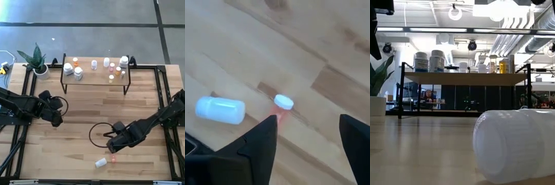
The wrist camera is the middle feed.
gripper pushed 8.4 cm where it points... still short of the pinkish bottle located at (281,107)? Yep
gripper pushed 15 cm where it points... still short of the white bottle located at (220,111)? Nope
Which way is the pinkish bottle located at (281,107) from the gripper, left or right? Left
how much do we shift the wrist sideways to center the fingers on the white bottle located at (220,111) Left: 11.2 cm
